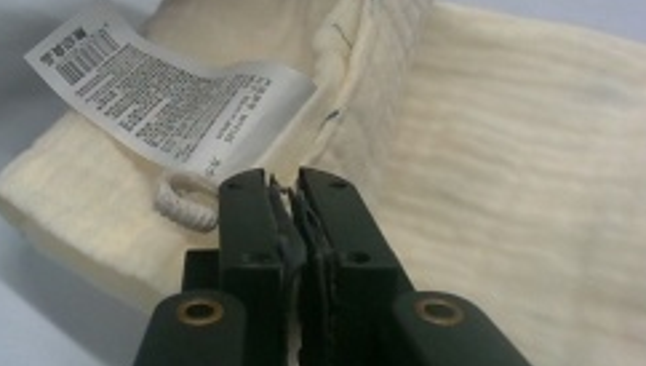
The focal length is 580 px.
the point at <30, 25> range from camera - 22.7 centimetres.
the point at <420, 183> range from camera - 18.1 centimetres.
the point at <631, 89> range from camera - 20.5 centimetres.
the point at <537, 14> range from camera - 22.9 centimetres.
